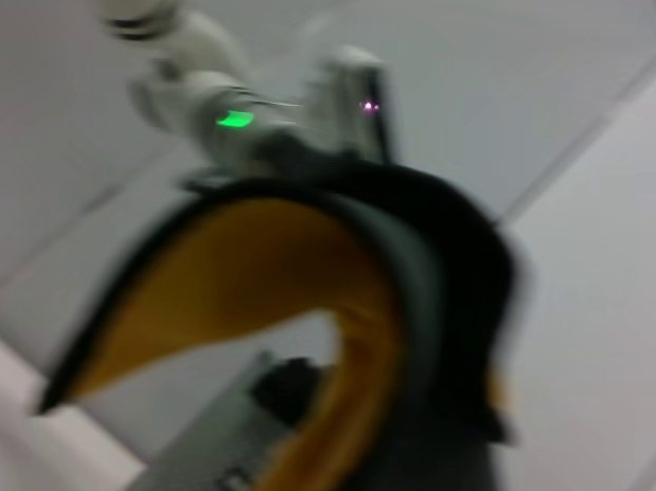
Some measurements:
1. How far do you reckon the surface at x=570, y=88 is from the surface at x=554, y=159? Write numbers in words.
Four inches
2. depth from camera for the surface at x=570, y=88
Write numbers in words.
Thirty-seven inches
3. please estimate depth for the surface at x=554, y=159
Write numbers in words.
Thirty-seven inches
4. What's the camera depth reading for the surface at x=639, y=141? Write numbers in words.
Thirty-seven inches
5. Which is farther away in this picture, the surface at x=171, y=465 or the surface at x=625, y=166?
The surface at x=625, y=166
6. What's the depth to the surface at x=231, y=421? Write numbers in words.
Twenty-one inches
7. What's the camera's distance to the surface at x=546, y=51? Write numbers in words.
Thirty-six inches
